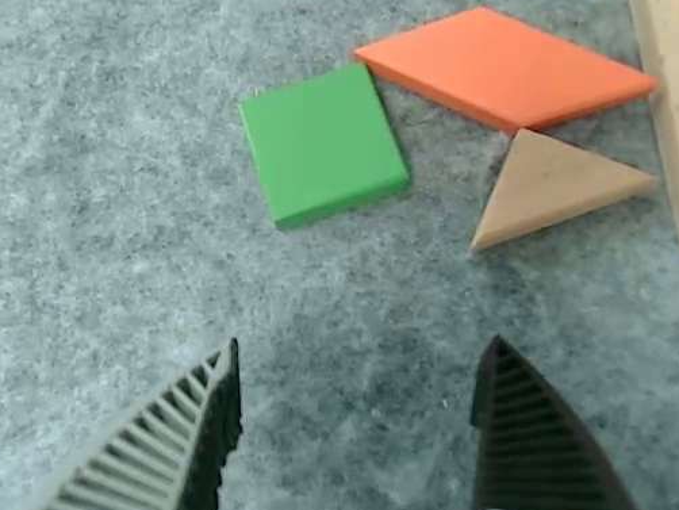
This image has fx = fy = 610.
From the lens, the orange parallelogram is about 15 cm away.
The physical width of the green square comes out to 3 cm.
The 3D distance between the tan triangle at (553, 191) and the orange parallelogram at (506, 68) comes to 3 cm.
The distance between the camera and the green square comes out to 14 cm.
